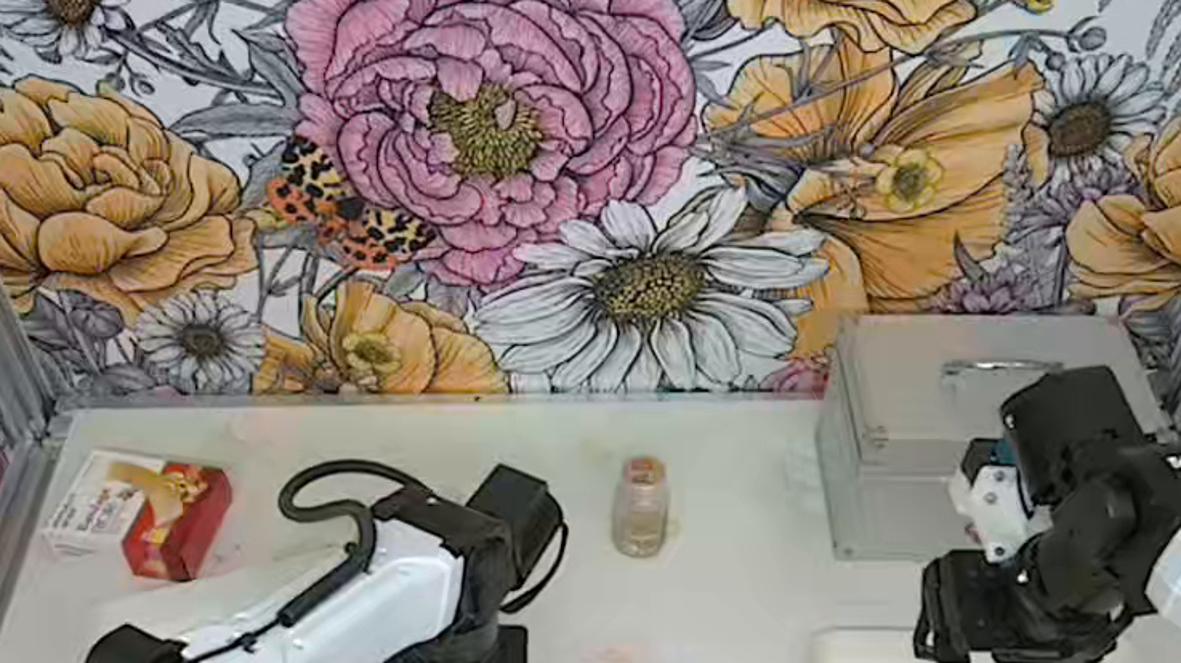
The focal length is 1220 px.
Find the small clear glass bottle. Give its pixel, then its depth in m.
(641, 489), 1.056 m
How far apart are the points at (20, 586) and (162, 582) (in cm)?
13.2
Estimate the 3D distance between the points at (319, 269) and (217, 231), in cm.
9.8
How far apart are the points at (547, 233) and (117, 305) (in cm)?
42.9
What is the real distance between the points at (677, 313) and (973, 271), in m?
0.282
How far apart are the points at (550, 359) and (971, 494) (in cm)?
56.4
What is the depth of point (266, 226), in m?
1.111
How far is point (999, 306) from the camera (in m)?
1.193
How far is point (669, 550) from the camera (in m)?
1.112
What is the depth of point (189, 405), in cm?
126.7
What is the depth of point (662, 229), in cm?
111.7
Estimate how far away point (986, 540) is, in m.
0.756
